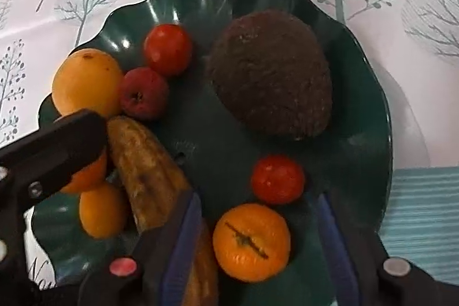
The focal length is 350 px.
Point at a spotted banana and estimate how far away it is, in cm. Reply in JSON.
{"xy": [153, 172], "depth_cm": 17.8}
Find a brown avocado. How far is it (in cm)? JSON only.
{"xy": [271, 74], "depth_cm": 16.6}
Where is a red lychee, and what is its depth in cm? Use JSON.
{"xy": [143, 92], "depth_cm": 20.8}
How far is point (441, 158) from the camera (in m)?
0.183
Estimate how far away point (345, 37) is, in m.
0.193
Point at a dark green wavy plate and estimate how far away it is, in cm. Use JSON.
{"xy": [367, 103], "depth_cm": 18.0}
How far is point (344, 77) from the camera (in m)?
0.191
